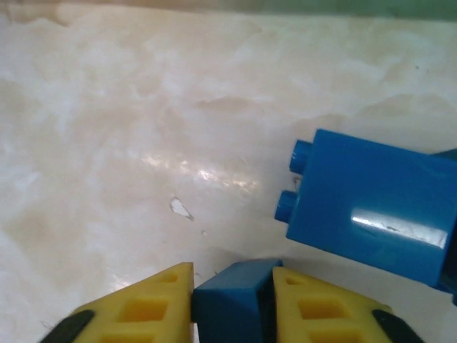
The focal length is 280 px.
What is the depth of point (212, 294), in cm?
7.6
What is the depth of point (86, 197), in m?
0.128
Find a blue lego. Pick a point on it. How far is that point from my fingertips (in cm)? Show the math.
Where the fingertips would meet: pixel (230, 280), depth ≈ 9.3 cm
Blue lego: pixel (373, 204), depth ≈ 7.2 cm
Forward = object depth − fingertip depth = 7.2 − 9.3 = -2.1 cm
Right of the fingertips ≈ 3.7 cm
Down from the fingertips ≈ -2.8 cm
Straight-line distance = √(forward² + right² + down²) = √((-2.1)² + 3.7² + (-2.8)²) = 5.1 cm
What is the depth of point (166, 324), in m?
0.058
